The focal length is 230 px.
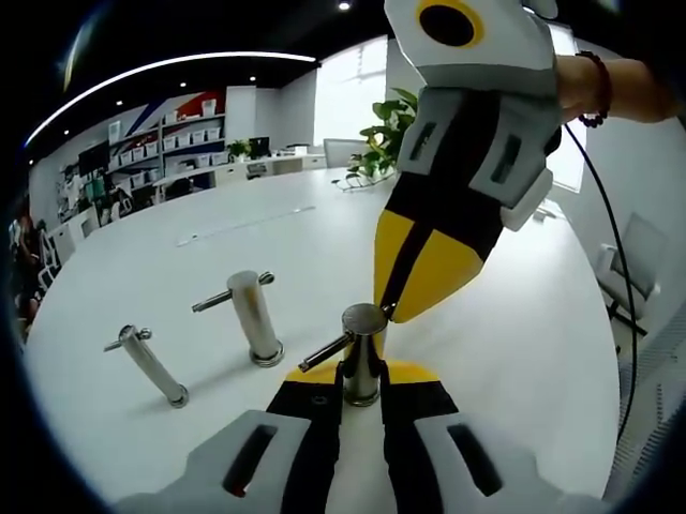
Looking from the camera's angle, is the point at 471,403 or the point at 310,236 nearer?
the point at 471,403

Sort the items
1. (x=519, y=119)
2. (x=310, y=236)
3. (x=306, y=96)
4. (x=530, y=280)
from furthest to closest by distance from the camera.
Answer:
(x=306, y=96) > (x=310, y=236) > (x=530, y=280) > (x=519, y=119)

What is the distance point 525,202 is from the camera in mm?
67

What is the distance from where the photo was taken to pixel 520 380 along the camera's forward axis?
11.9cm

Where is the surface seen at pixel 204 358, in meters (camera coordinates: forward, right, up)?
(0.130, -0.114, -0.074)

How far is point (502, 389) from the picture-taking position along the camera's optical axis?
116 mm

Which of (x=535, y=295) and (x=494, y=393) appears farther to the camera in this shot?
(x=535, y=295)

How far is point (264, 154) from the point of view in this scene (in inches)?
126.49

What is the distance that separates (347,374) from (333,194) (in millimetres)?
546

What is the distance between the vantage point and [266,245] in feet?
0.986

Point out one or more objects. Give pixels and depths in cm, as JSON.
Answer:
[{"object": "metal pin", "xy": [363, 341], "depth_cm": 9.0}]

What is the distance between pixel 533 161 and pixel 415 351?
143mm

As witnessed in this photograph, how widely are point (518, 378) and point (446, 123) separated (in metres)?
0.177

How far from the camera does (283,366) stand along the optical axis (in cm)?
13.7

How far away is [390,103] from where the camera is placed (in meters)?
0.609

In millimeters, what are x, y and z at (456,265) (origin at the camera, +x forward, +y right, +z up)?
(81, 38, -2)

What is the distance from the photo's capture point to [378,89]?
2546 millimetres
